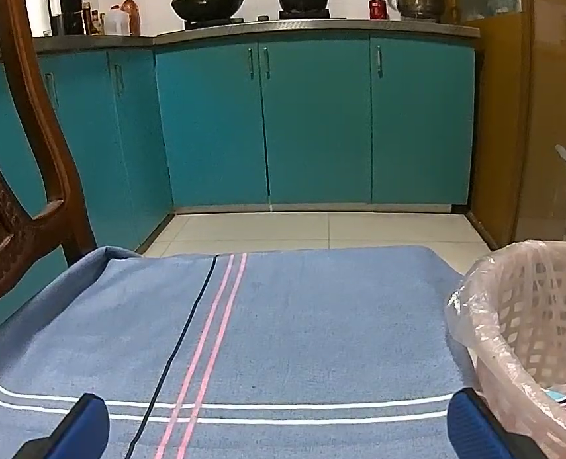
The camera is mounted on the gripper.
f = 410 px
Guess how far the spot at (175, 60) is from the lens. Use inches.
Answer: Around 58.7in.
Who's farther from the camera here, the spot at (203, 225) or the blue cloth @ (234, 379)?
Answer: The spot at (203, 225).
Please tell me the depth of the spot at (351, 333) as seen from the camera. Use inches.
Answer: Around 12.5in.
Please tell me the depth of the spot at (402, 376) as seen from the camera. Use inches.
Answer: Around 10.5in.
depth from camera for the spot at (500, 90)
Use inches.
Answer: Around 49.0in.
What's the additional depth of the spot at (191, 78) compared with the spot at (526, 43) in inches?
Answer: Around 21.1in.
